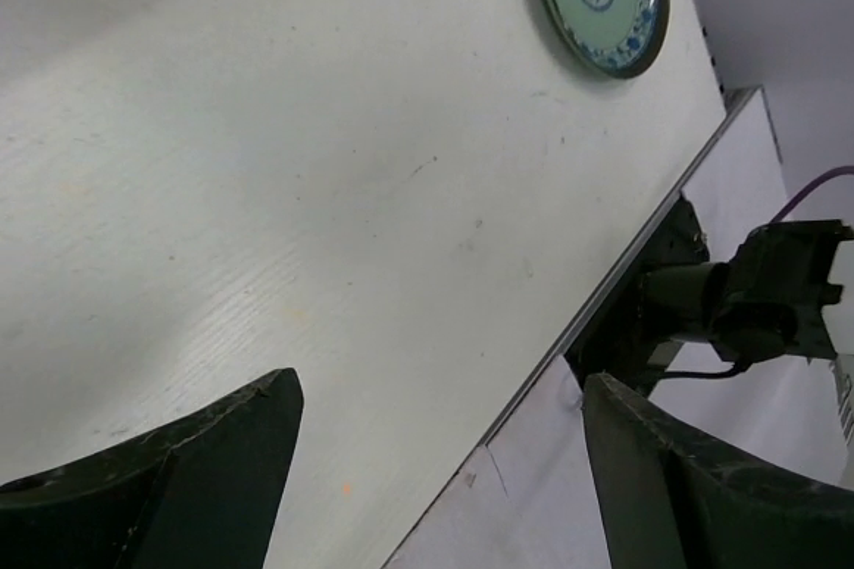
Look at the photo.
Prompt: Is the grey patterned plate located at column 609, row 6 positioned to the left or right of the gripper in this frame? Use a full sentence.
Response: The side of the gripper that the grey patterned plate located at column 609, row 6 is on is the right.

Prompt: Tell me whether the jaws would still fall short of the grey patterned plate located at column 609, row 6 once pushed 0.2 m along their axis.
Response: yep

